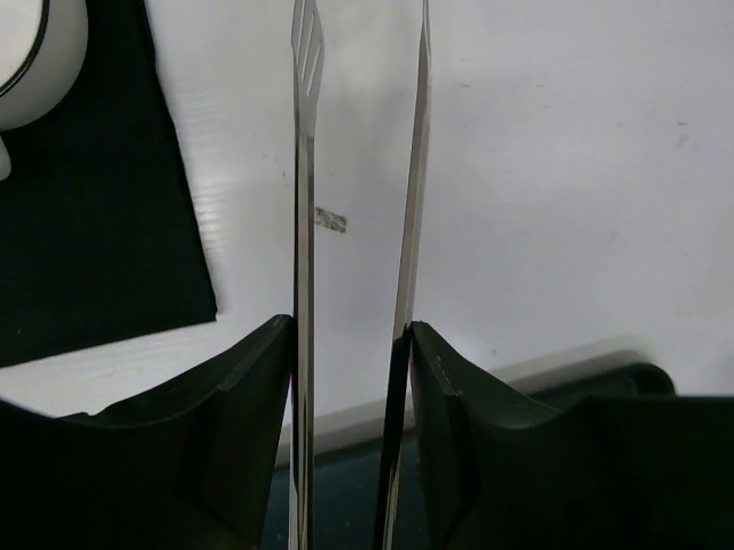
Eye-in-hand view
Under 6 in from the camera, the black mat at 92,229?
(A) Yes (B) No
B
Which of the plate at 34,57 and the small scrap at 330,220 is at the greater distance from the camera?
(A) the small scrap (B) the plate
A
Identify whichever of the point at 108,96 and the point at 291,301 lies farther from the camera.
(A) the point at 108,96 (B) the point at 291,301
B
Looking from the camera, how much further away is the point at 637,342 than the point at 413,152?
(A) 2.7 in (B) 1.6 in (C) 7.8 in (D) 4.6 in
A
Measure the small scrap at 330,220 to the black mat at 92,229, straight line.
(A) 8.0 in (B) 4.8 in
B
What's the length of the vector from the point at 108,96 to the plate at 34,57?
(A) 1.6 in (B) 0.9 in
A
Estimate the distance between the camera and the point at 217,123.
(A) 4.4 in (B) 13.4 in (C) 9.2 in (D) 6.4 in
C
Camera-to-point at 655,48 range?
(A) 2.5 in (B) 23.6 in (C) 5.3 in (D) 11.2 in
D
